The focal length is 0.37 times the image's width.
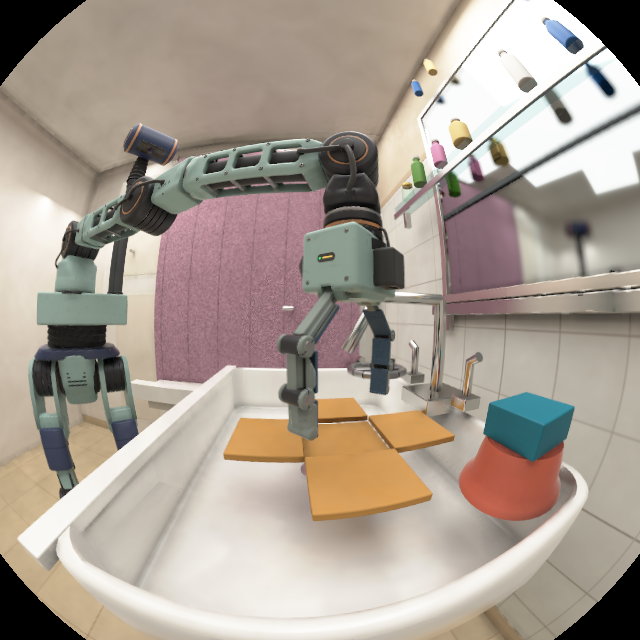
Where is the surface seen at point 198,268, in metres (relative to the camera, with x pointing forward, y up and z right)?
(1.397, 0.336, -0.793)

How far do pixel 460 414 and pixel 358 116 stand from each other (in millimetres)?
1843

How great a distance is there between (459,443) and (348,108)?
1858 mm

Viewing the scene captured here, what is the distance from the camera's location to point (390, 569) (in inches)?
5.99

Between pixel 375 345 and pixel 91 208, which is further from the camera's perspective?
pixel 91 208

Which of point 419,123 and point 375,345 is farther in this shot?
point 419,123

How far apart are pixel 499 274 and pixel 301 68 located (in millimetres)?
1481

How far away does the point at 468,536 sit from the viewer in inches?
6.80

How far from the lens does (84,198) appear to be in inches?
49.04

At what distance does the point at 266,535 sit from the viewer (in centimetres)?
21.1

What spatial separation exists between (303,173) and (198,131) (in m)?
1.903

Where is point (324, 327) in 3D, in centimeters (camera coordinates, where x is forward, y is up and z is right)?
(18.5, -0.6, 0.3)

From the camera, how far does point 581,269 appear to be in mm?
292

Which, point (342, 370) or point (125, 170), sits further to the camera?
point (125, 170)

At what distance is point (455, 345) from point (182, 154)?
235.7 cm

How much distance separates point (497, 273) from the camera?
0.589m

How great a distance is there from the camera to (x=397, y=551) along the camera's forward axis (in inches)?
7.05

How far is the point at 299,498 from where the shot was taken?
0.296m

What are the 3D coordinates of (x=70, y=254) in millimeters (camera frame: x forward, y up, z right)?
(354, 168, -640)

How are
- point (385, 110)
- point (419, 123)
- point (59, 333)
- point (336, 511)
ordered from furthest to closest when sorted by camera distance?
point (385, 110)
point (419, 123)
point (59, 333)
point (336, 511)

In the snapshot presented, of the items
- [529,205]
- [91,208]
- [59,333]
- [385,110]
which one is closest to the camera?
[59,333]

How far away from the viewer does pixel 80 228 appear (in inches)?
13.17

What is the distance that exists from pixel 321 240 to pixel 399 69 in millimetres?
1541
